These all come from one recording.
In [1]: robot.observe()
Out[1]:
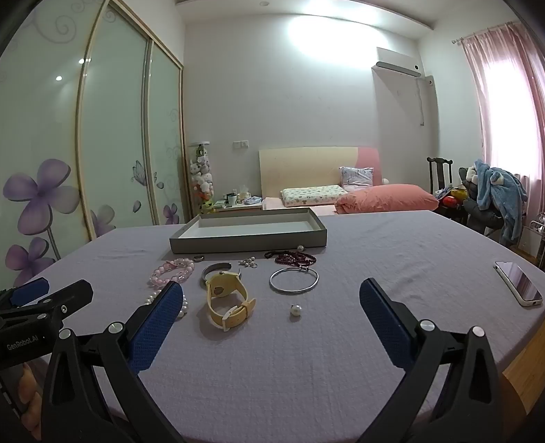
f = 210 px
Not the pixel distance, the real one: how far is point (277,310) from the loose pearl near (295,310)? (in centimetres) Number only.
2.4
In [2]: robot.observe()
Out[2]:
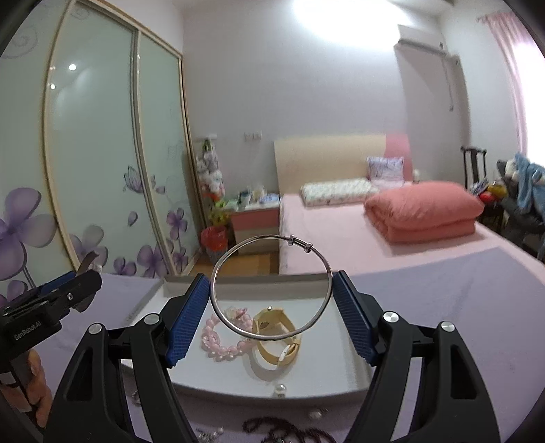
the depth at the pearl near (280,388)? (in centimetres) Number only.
16.5
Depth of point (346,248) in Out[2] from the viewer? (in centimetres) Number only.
105.9
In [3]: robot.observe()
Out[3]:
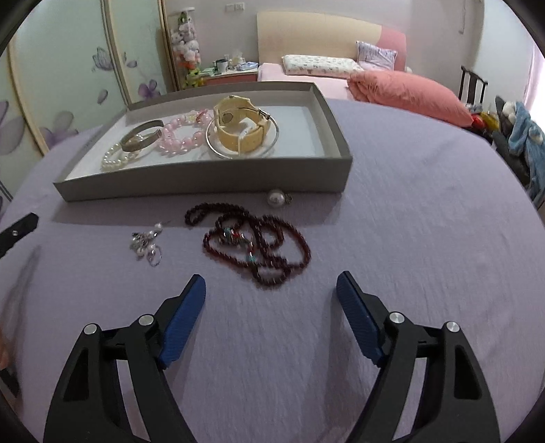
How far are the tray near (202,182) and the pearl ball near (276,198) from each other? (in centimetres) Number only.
5.7
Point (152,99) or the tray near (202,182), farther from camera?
point (152,99)
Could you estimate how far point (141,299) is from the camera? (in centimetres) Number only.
11.2
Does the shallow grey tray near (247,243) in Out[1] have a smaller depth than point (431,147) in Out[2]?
Yes
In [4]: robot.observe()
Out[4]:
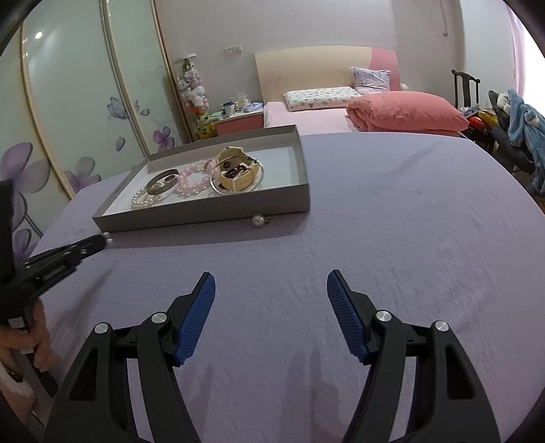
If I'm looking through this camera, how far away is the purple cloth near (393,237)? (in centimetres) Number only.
17.8
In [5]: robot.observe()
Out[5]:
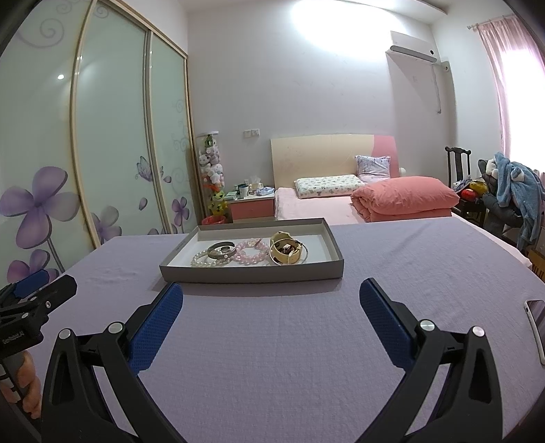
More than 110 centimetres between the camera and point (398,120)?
Yes
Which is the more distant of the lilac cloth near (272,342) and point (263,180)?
point (263,180)
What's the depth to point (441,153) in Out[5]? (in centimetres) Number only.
211.8
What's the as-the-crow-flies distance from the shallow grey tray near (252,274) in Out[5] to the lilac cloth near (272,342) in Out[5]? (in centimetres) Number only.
12.7
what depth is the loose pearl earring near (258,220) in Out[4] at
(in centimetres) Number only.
21.8
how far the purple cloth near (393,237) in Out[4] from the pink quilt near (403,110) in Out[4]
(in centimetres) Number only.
105.7
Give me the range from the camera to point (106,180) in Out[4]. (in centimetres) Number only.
46.4
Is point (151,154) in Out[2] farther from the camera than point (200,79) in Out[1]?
No
